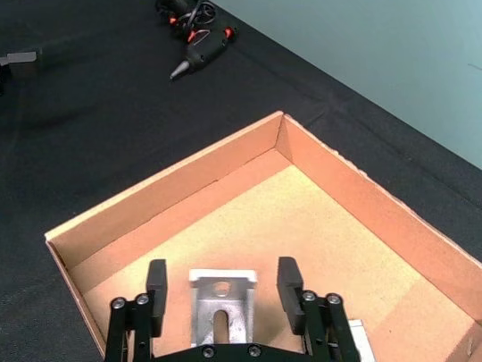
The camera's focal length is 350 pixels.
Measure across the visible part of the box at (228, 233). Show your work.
Physical span ≈ 24.3 cm
Endpoints: (54, 229), (449, 239)
Span in the image = √((449 - 54)² + (239 - 229)²) = 395 px
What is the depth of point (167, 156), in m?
0.307
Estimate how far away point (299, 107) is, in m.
0.358
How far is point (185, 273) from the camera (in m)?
0.235
